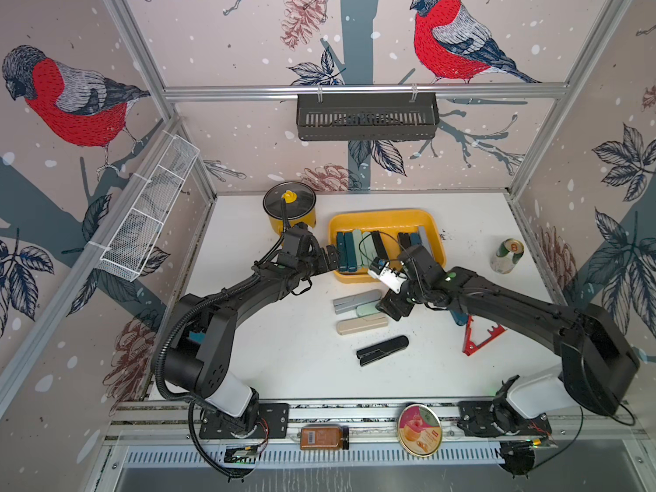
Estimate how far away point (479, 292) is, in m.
0.564
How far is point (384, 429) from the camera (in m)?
0.739
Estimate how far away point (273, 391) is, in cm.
80.5
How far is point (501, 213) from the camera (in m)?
1.180
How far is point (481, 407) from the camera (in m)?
0.765
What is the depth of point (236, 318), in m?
0.473
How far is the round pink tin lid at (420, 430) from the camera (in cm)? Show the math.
Edge pixels: (397, 430), (443, 430)
Physical span: about 10.1 cm
Span in the image = 443 - 397 = 46 px
Focal length: about 320 px
Distance = focal length * physical span / span in the image = 320 * 10.1 / 46 = 70.3 cm
